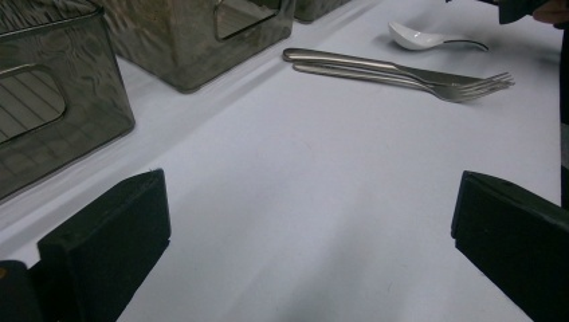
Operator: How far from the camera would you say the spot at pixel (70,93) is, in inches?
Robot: 6.0 inches
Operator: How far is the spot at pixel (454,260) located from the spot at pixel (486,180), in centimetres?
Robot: 10.9 centimetres
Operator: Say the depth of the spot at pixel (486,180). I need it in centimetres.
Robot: 7.7 centimetres
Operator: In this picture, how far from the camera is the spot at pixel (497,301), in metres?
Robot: 0.152 metres
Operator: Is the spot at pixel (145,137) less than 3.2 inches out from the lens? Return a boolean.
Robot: False
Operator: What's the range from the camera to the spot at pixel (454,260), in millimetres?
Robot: 164 millimetres
